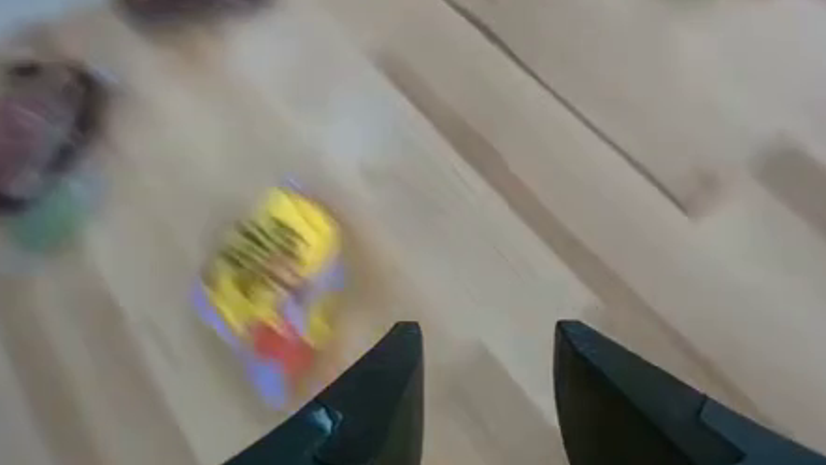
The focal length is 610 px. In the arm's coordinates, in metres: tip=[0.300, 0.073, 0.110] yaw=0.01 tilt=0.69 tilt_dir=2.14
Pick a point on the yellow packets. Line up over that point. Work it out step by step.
Yellow packets: at (271, 294)
Spot straight below the gripper: (614, 367)
Error right in the image ≈ -0.132 m
Error up in the image ≈ 0.030 m
Image right, in the arm's axes = (cos(yaw), sin(yaw)) = (cos(0.01), sin(0.01)) = (1.000, 0.010)
Image up, in the arm's axes = (-sin(yaw), cos(yaw)) = (-0.010, 1.000)
Move = error right * image right + error up * image up = -0.132 * (1.000, 0.010) + 0.030 * (-0.010, 1.000) = (-0.132, 0.029) m
New position = tip + move = (0.300, 0.073) + (-0.132, 0.029) = (0.168, 0.102) m
Length of the move = sqrt((-0.132)^2 + 0.029^2) = 0.135 m
Lined up before the move (within 0.02 m)? 0.135 >= 0.02, so no
